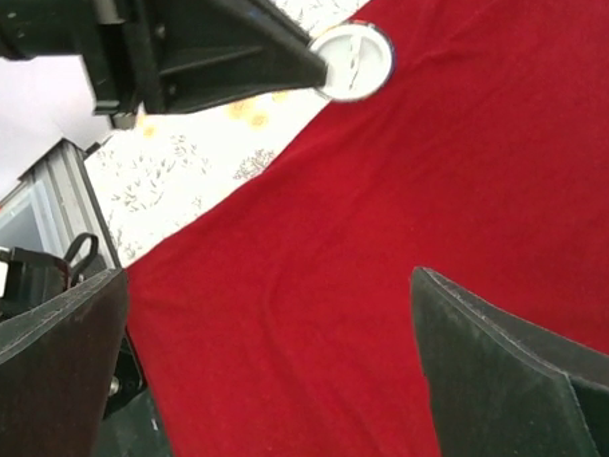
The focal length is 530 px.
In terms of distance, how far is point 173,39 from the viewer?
8.68 inches

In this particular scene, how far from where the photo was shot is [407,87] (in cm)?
54.8

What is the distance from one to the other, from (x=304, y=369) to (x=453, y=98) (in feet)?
0.970

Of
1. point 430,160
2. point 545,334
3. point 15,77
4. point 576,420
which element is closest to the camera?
point 576,420

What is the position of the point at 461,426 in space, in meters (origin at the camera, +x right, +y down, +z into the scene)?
(0.033, 0.042, 0.114)

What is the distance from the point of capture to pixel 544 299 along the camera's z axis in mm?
417

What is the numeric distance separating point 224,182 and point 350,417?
0.966 feet

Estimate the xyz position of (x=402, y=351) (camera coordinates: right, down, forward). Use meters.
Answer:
(0.080, 0.101, 0.442)

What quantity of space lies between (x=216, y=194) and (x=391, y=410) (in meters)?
0.304

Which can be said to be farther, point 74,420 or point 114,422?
point 114,422

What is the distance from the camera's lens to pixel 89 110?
2.452 ft

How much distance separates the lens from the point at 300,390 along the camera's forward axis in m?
0.462

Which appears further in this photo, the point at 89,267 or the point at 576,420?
the point at 89,267

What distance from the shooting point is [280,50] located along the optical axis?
23.3cm

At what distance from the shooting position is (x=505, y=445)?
3.67 inches

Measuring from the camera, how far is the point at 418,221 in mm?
483

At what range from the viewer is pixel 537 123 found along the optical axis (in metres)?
0.478

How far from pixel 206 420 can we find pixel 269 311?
11.5cm

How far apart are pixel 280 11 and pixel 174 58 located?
53 millimetres

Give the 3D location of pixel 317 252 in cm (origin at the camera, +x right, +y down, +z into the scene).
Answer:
(1.2, 2.3, 51.0)

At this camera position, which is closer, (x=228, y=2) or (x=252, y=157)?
(x=228, y=2)

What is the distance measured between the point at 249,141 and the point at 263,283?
183 millimetres

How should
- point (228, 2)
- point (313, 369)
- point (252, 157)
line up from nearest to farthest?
point (228, 2), point (313, 369), point (252, 157)
